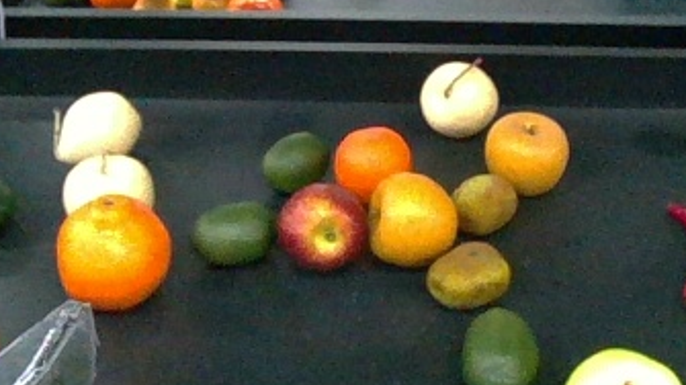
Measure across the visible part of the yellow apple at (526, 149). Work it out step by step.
Real span ≈ 9.4 cm
Opposite edges: (493, 123), (562, 178)
Apparent span = √((562 − 493)² + (178 − 123)²) = 88 px
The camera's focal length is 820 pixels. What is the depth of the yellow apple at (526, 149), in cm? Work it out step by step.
Distance = focal length × real span / apparent span = 820 × 9.4 / 88 = 87.6 cm
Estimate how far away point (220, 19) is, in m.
1.10
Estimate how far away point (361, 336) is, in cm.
68.6
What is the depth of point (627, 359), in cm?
57.9
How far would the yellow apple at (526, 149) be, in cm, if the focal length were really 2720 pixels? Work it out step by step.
Distance = focal length × real span / apparent span = 2720 × 9.4 / 88 = 290.5 cm
